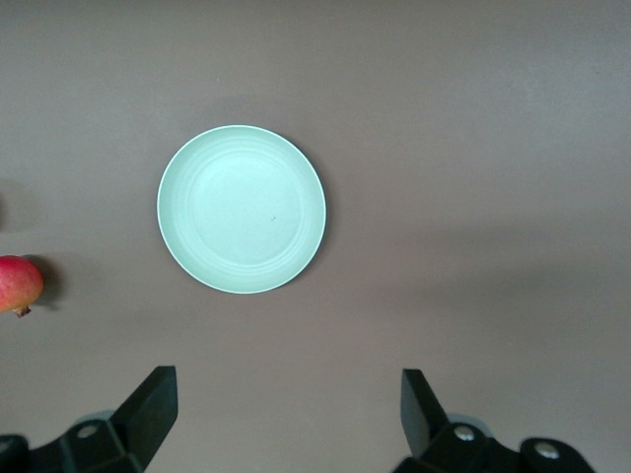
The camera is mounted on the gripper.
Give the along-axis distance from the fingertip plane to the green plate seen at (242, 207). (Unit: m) Close to 0.376 m.
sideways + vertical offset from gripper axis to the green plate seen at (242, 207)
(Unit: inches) Move the gripper 3.6 in left and 2.3 in up.
